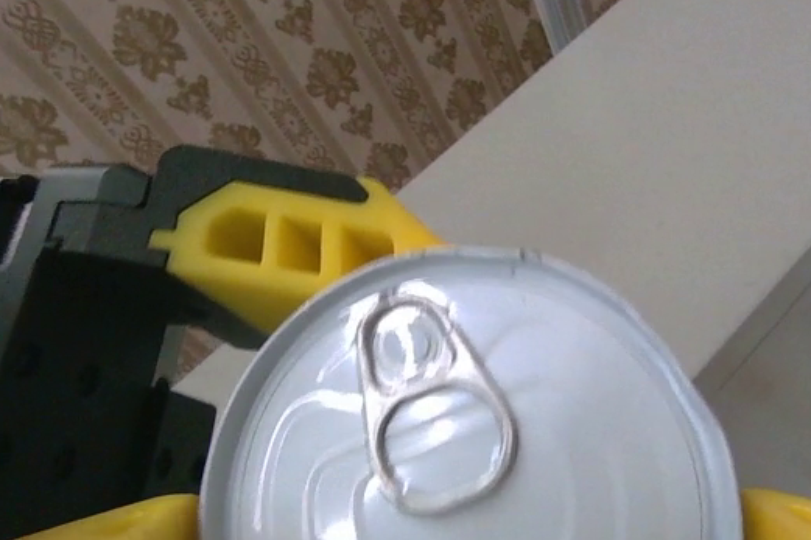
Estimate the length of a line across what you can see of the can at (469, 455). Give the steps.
True size ≈ 7.3 cm
Endpoints: (209, 455), (729, 455)
Apparent size = 729 - 209 = 520 px
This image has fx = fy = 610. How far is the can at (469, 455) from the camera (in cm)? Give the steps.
Depth = focal length * true size / apparent size = 610 * 7.3 / 520 = 8.6 cm
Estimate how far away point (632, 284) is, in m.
0.23
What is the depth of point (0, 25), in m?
0.52
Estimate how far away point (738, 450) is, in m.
0.24
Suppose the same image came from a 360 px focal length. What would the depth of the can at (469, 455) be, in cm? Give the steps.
Depth = focal length * true size / apparent size = 360 * 7.3 / 520 = 5.1 cm
